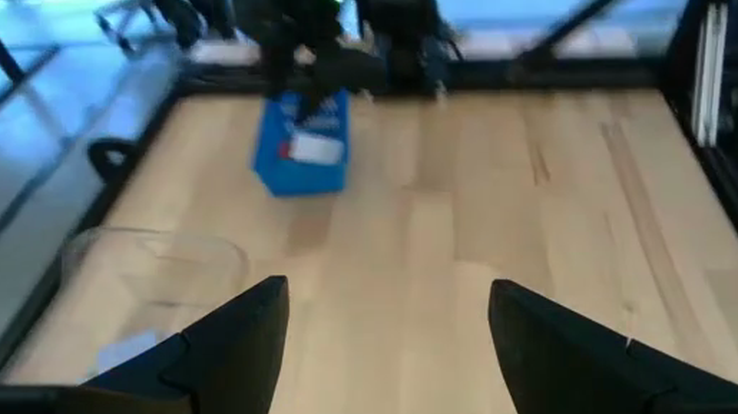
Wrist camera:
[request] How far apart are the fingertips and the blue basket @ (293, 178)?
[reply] 44.8 centimeters
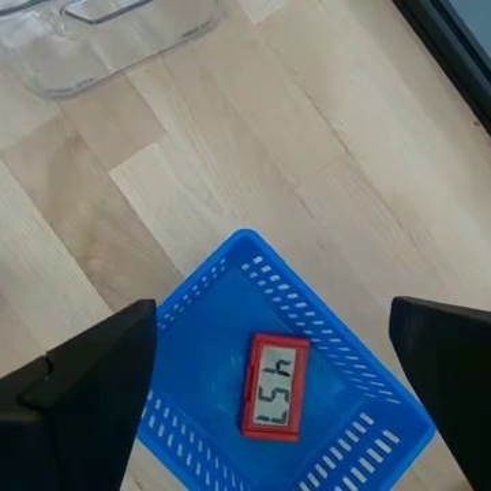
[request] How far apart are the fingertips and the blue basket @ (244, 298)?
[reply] 17.7 centimeters
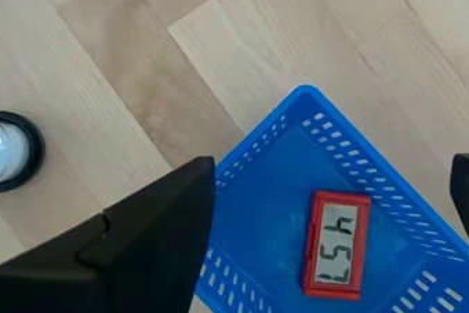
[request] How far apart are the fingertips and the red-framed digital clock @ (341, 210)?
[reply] 17.0 centimeters
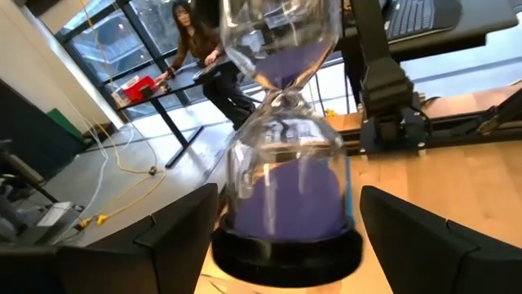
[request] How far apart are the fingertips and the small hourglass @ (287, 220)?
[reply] 3.0 centimeters
